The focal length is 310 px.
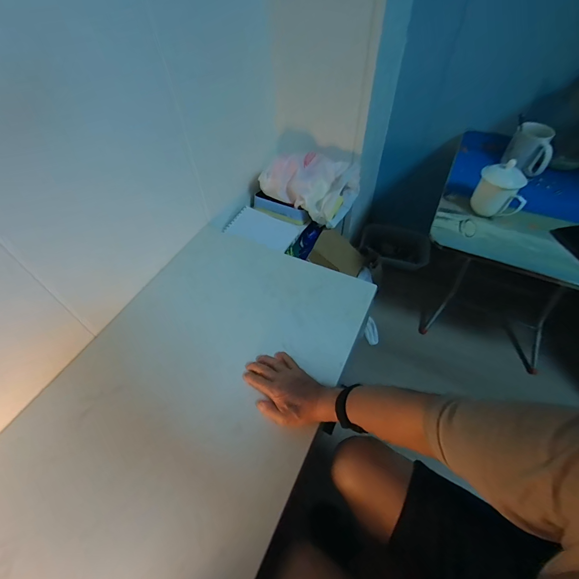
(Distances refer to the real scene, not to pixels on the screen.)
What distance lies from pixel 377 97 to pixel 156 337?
3.779ft

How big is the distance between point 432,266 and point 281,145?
2.703 feet

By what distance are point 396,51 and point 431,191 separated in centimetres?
53.4

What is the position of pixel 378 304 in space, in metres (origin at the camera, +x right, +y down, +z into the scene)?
(0.359, 0.058, 1.247)

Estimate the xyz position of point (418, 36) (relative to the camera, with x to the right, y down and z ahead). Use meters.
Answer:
(0.421, -0.827, 1.014)

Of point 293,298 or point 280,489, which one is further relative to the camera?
point 293,298

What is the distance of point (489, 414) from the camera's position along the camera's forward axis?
0.923 feet

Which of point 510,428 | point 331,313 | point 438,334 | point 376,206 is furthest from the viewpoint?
point 376,206

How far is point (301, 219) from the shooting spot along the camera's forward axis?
1013mm

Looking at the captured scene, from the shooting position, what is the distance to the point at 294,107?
0.946m

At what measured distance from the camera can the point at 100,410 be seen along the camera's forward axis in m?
0.575

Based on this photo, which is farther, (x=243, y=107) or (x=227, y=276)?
(x=243, y=107)

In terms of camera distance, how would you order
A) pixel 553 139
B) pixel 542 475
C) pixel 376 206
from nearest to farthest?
pixel 542 475 < pixel 553 139 < pixel 376 206

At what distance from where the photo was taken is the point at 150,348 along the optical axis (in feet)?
2.074

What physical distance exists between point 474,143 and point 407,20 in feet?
1.360

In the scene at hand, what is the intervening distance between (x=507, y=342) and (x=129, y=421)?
126.5 centimetres

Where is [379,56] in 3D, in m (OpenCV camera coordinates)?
(0.312, -0.803, 1.074)

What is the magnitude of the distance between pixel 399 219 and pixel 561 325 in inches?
29.21

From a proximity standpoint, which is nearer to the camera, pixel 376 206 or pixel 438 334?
pixel 438 334

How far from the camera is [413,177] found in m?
1.351

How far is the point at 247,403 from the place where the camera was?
0.569 m

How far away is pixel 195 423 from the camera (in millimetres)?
556

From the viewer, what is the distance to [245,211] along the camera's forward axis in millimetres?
1014
